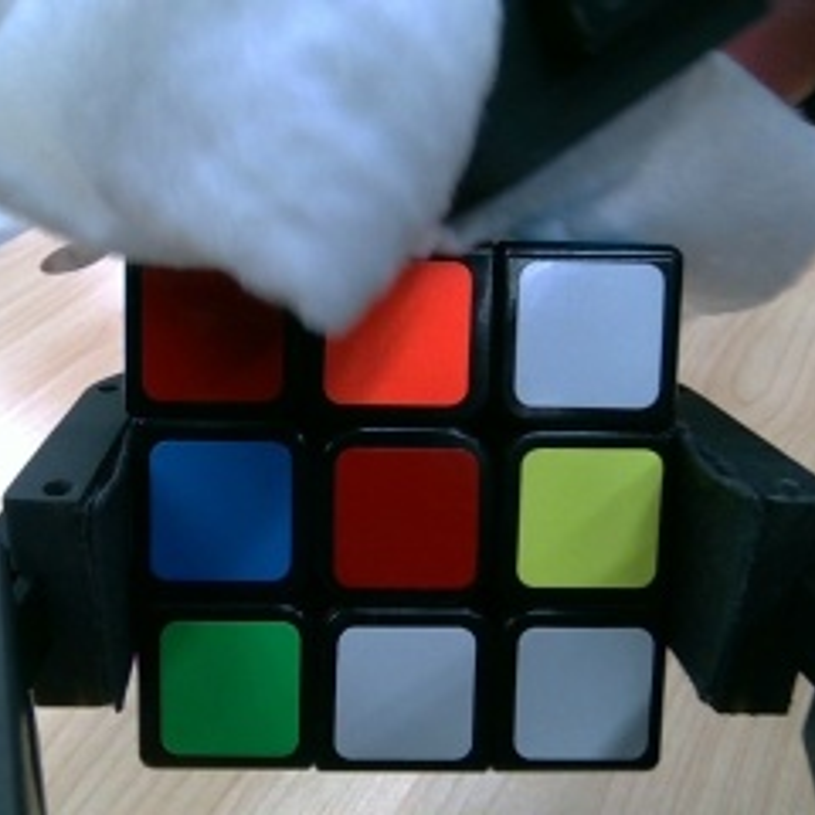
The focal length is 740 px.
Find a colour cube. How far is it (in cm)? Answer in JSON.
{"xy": [402, 477], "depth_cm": 8.0}
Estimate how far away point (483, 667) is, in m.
0.08
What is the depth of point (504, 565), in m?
0.08
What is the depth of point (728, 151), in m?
0.09
